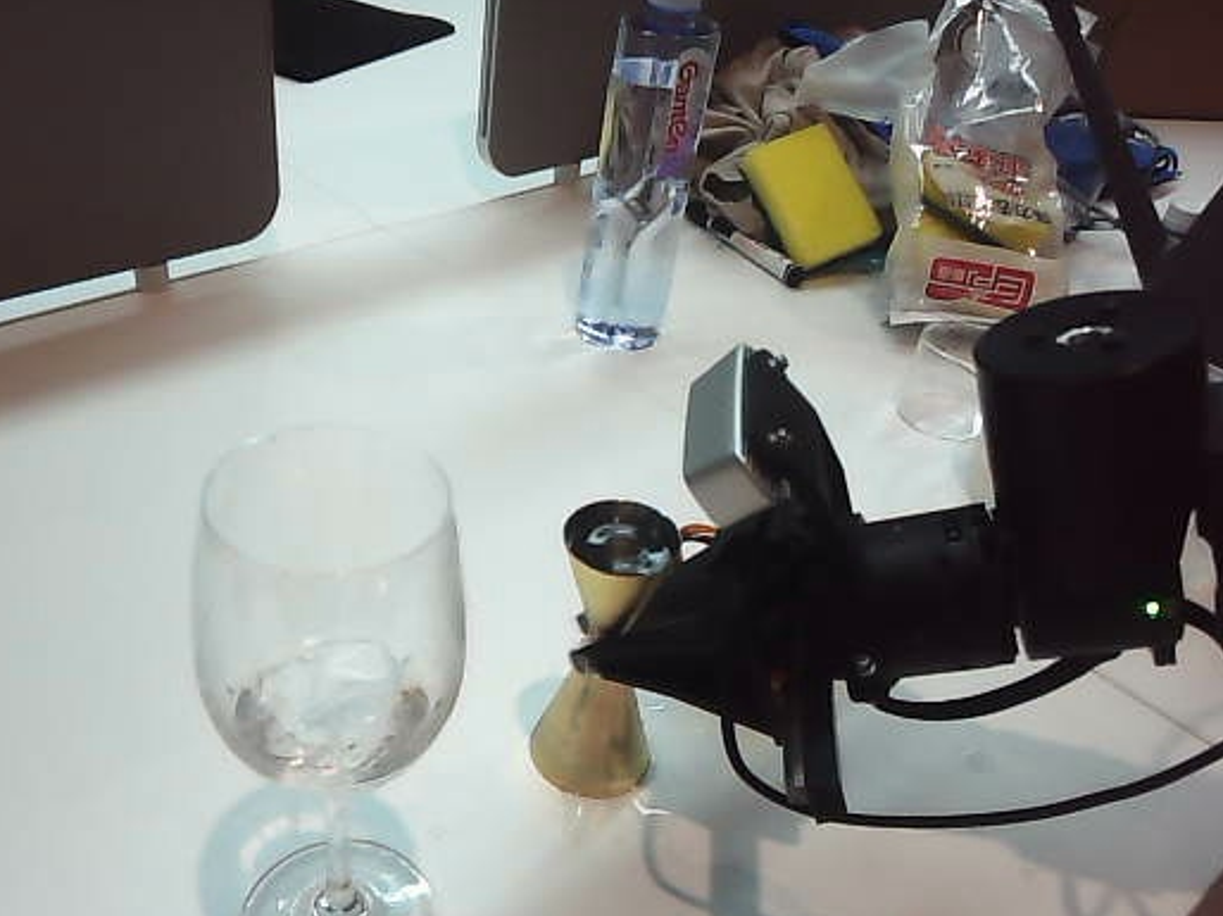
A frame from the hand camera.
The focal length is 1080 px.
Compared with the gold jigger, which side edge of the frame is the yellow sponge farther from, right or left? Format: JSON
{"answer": "left"}
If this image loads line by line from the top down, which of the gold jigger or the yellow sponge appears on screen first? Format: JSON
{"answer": "the yellow sponge"}
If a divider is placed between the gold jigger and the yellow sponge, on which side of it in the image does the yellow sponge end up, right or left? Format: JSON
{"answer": "right"}
